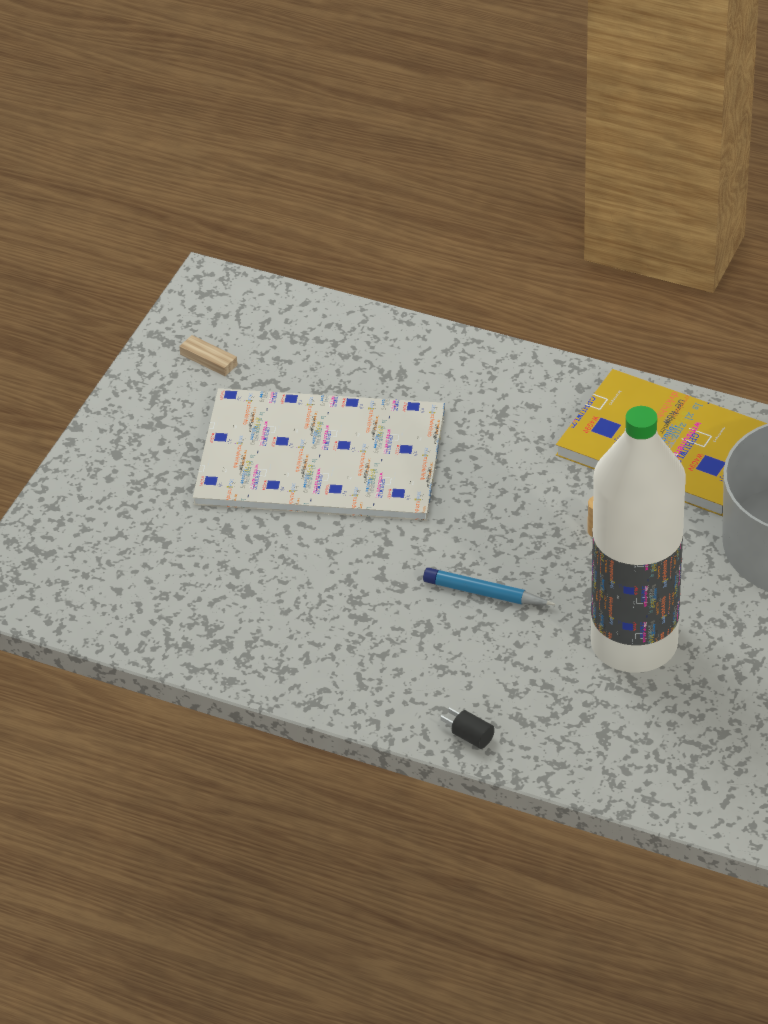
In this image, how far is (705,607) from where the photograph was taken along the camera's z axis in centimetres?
343.6

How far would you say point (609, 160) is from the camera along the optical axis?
16.449ft

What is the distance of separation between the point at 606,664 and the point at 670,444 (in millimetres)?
309

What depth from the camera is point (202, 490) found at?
3.562m

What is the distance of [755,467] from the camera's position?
3516 millimetres

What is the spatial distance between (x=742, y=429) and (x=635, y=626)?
0.359 meters

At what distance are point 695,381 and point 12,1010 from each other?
1450mm

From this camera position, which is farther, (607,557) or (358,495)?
(358,495)

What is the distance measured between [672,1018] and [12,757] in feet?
3.154

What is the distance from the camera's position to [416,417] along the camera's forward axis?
363.0 cm

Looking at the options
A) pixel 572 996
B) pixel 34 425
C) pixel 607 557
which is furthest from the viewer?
pixel 34 425

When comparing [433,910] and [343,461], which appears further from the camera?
[433,910]

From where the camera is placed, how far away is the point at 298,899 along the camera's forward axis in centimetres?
431.8

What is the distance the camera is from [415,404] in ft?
11.958

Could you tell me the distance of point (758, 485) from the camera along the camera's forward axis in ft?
11.606

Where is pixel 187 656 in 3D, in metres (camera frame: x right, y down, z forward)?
(-0.198, 0.146, 3.411)

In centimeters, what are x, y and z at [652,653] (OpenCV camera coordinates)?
(26.7, 14.1, 336.1)
